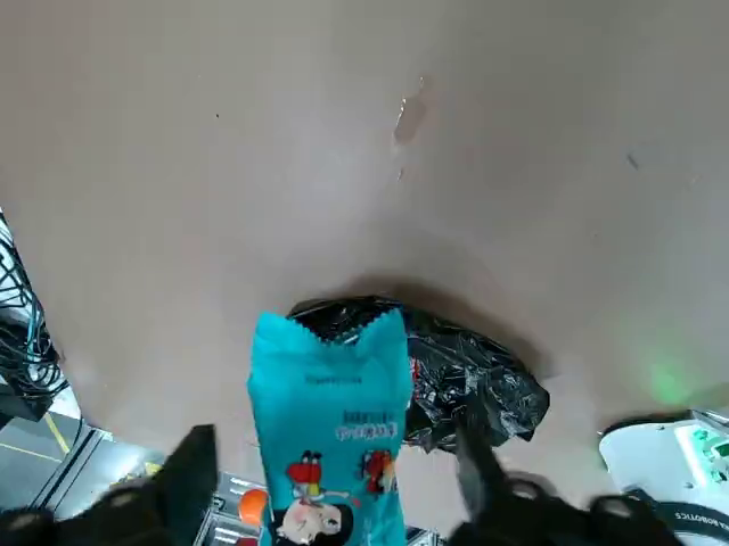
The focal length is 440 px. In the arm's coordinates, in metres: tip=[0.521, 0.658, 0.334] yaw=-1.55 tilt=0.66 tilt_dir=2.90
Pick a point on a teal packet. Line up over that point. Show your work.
Teal packet: at (330, 400)
Where the gripper would land: (429, 92)
Gap right in the picture: about -0.016 m
Gap up in the picture: about -0.041 m
Picture right, in the arm's axes = (cos(yaw), sin(yaw)) = (cos(-1.55), sin(-1.55)) = (0.021, -1.000)
Picture up, in the arm's axes = (-sin(yaw), cos(yaw)) = (1.000, 0.021)
Move = gap right * picture right + gap up * picture up = -0.016 * (0.021, -1.000) + (-0.041) * (1.000, 0.021) = (-0.041, 0.015) m
New position = tip + move = (0.521, 0.658) + (-0.041, 0.015) = (0.480, 0.673) m
Distance to move = sqrt((-0.041)^2 + 0.015^2) = 0.044 m
Lined up to begin with (within 0.02 m)? 0.044 >= 0.02, so no
